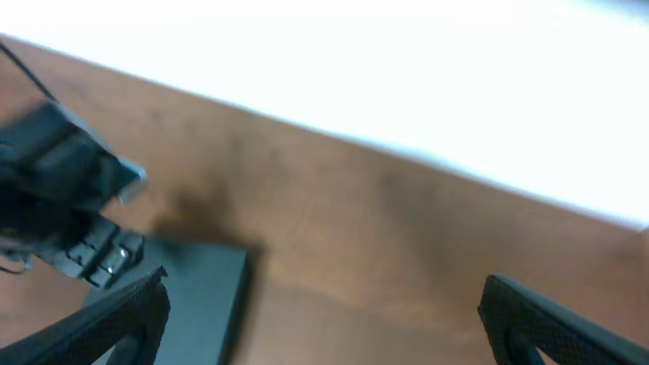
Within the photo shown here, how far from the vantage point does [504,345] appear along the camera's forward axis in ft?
0.273

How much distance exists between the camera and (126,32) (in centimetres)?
68.4

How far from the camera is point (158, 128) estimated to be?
0.710 metres

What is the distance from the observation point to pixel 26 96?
0.728 m

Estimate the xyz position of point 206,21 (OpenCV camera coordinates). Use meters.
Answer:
(-0.209, -0.289, 0.592)

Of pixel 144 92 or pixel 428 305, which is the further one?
pixel 144 92

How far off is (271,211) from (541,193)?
1.882ft

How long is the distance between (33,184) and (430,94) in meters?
0.553

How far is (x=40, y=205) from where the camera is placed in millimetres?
280

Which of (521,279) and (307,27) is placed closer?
(307,27)

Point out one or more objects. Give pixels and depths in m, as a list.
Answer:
- box (198, 298): 0.464 m

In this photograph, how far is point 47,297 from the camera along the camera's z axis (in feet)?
1.714

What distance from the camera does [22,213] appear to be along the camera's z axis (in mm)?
267

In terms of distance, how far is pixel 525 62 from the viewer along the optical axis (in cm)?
48.7

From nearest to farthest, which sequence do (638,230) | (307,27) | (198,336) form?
(198,336)
(307,27)
(638,230)

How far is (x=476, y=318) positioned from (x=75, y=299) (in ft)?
2.174

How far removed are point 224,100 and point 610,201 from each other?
85.3 centimetres

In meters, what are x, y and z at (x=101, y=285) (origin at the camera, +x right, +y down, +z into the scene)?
(-0.241, 0.114, 0.357)
